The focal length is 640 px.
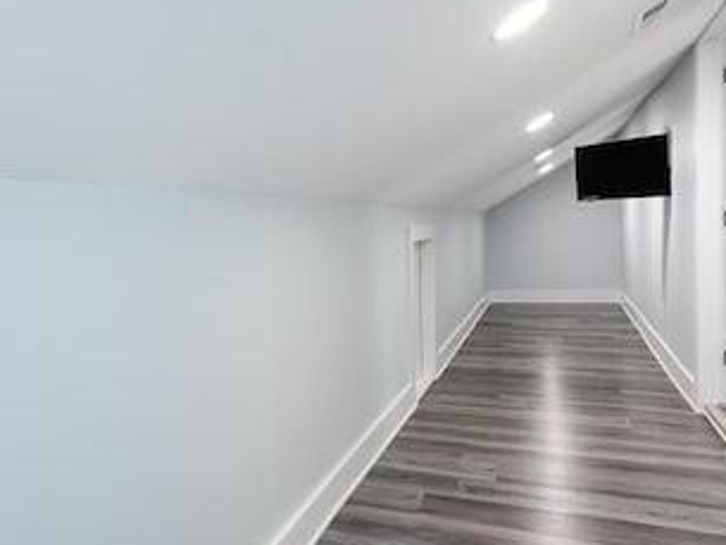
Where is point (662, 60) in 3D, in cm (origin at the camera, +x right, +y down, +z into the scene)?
(189, -142, 465)

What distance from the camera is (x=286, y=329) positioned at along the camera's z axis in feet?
8.41

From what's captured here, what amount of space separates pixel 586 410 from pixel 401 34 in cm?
398

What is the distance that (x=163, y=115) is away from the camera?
1.27 m

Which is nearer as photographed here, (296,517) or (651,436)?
(296,517)

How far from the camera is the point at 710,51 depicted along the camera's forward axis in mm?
4435

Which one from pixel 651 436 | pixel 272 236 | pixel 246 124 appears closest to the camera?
pixel 246 124

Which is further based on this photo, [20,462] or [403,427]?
[403,427]

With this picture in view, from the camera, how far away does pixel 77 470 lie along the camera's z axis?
138 centimetres

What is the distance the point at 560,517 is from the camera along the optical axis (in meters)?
3.29

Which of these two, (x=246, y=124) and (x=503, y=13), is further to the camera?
(x=503, y=13)

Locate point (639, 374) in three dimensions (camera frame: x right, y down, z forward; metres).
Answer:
(2.17, 0.82, 5.98)

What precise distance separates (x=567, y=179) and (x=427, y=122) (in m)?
8.35

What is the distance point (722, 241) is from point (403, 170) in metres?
2.17

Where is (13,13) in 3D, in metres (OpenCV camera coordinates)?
(-0.47, -0.35, 0.77)

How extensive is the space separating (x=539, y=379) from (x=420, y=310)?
1.24 meters

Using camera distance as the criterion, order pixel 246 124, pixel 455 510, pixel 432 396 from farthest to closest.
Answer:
pixel 432 396 > pixel 455 510 > pixel 246 124

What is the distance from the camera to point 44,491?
1283 millimetres

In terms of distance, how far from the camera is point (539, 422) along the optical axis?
4.72m

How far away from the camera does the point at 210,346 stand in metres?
1.96

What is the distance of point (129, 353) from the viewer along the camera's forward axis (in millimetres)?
1560

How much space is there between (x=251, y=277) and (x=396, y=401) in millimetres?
2389

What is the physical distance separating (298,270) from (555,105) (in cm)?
218
